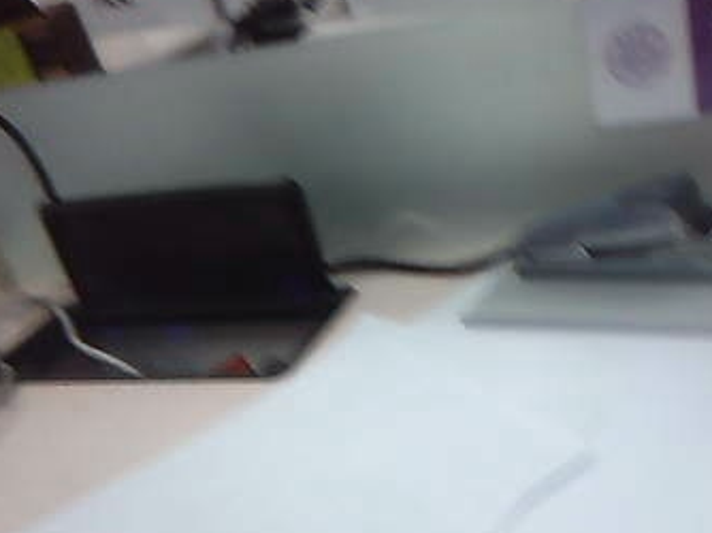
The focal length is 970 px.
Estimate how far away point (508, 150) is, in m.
0.623
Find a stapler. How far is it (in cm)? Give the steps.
Pixel: (657, 233)
Endpoints: (624, 190), (624, 278)
Size in pixels = 278 − 190 = 88 px
Real size ≈ 5.2 cm
Distance = focal length × real size ÷ size in pixels = 970 × 5.2 ÷ 88 = 57.3 cm
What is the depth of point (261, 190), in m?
0.644
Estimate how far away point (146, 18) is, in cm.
88.7
